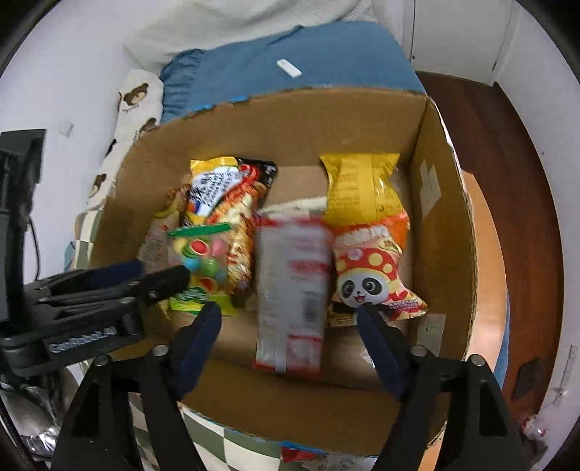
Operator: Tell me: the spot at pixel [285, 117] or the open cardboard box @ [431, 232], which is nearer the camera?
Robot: Going with the open cardboard box @ [431, 232].
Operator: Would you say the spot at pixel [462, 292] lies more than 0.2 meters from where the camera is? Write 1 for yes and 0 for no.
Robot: 0
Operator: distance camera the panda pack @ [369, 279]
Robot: The depth is 14.7 centimeters.
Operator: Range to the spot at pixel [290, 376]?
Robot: It's about 18.3 centimeters away.
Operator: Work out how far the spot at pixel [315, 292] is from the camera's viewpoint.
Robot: Roughly 17.6 centimeters from the viewpoint.
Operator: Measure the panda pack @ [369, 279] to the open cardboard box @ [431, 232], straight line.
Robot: Estimated: 6.4 centimeters.
